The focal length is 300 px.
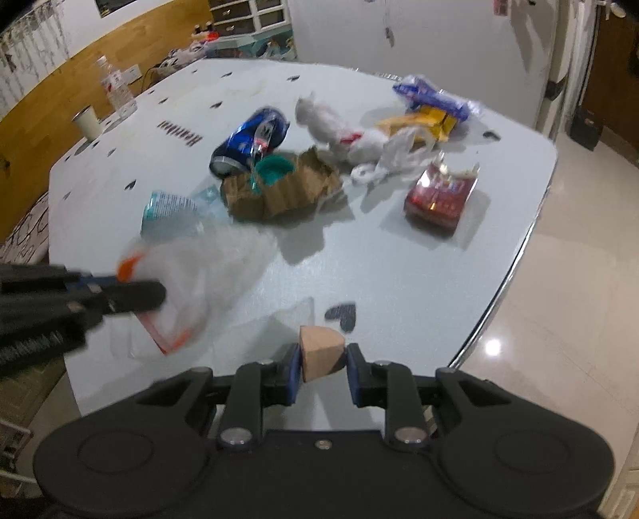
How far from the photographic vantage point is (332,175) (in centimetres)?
30.0

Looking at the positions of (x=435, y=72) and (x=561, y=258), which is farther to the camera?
(x=561, y=258)

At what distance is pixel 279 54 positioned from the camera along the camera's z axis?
3.728 ft

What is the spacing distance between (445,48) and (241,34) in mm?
893

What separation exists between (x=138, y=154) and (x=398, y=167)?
1.665 feet

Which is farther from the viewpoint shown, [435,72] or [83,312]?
[435,72]

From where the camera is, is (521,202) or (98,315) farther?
(521,202)

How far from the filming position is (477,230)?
0.869ft

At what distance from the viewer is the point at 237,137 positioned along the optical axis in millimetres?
307

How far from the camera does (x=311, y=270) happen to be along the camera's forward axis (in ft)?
0.882

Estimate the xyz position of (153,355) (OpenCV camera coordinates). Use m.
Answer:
(-0.166, 0.075, 0.243)

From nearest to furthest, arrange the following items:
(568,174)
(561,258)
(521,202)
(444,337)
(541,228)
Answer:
(444,337) → (521,202) → (561,258) → (541,228) → (568,174)

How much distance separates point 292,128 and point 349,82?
192 mm

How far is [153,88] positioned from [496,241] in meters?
1.136

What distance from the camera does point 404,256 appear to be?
0.858 ft

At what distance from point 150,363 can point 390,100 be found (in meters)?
0.501

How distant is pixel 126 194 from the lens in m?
0.403

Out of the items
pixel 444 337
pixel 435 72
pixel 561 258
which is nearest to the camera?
pixel 444 337

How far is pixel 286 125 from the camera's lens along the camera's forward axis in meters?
0.347

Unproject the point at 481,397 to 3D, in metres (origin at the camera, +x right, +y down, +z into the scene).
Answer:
(0.044, 0.035, 0.072)

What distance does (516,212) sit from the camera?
0.884 ft

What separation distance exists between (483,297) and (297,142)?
311 mm

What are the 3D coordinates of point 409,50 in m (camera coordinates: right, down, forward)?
(0.303, -0.833, 0.829)
